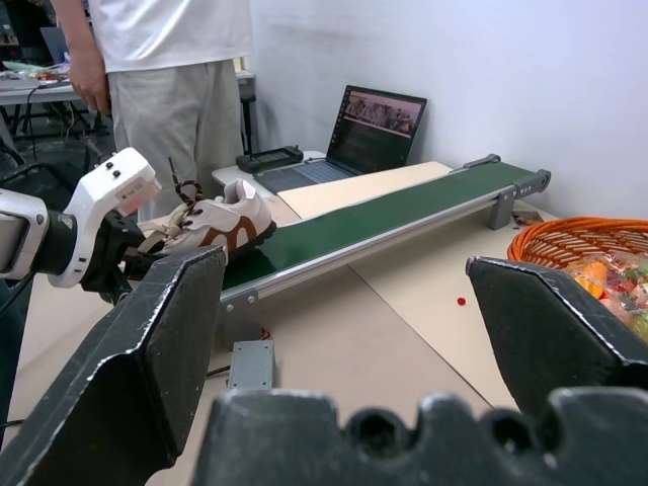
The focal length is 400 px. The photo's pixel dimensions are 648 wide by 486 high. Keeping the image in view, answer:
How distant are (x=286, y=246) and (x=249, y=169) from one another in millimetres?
703

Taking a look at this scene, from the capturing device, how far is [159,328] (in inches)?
2.48

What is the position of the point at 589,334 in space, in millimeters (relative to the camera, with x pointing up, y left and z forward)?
(-15, -43, 64)

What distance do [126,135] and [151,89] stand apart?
0.131m

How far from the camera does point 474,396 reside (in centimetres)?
36.0

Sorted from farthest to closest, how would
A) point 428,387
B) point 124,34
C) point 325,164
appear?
point 325,164, point 124,34, point 428,387

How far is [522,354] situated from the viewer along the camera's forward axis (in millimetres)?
82

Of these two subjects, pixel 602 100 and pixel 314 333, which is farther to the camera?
pixel 602 100

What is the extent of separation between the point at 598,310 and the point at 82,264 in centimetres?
32.6

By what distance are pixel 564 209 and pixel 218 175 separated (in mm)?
842

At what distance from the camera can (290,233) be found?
1.591 ft

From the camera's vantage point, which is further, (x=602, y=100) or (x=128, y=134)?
(x=128, y=134)

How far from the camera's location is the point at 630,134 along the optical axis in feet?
1.814

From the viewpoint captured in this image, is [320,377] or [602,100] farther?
[602,100]

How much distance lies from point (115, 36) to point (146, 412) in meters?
1.029

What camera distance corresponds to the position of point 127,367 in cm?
5.9

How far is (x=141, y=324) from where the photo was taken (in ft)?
0.205

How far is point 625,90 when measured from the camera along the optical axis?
1.813ft

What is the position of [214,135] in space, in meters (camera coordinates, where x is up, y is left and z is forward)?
(0.305, 0.311, 1.130)

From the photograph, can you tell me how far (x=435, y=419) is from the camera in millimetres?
48

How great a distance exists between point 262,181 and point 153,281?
98.0 cm

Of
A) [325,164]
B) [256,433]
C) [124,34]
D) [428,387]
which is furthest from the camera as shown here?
[325,164]

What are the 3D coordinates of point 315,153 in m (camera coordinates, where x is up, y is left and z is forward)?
(0.280, 0.024, 1.258)
